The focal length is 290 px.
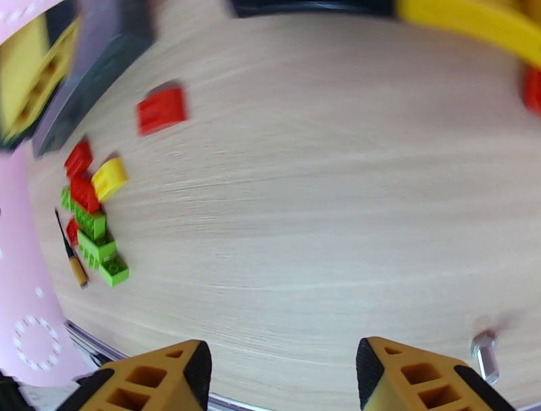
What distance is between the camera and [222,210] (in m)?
0.25

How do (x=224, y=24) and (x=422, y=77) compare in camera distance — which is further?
(x=224, y=24)

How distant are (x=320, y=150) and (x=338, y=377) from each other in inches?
8.52

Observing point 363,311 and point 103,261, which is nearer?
point 363,311

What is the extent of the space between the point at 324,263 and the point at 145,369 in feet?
0.57

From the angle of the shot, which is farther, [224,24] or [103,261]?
[103,261]

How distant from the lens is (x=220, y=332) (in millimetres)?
291

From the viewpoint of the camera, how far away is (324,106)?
0.19m

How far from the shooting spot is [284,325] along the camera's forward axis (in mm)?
253

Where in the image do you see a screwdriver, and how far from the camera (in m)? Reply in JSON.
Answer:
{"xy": [72, 253], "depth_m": 0.402}

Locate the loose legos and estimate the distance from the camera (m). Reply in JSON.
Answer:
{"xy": [95, 236], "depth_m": 0.317}

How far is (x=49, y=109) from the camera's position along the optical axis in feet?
0.86

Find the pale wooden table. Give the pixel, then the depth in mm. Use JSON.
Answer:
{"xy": [339, 203], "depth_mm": 206}

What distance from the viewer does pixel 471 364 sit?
0.19 meters

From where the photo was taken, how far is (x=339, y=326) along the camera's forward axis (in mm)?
230

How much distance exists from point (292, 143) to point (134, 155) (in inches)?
7.30

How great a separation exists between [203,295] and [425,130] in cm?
25.7

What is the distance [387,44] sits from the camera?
162 mm

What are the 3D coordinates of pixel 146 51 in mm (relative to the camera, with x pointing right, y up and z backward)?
(-144, 176, -243)

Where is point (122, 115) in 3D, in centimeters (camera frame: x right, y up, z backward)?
(-18.2, 11.4, -27.7)
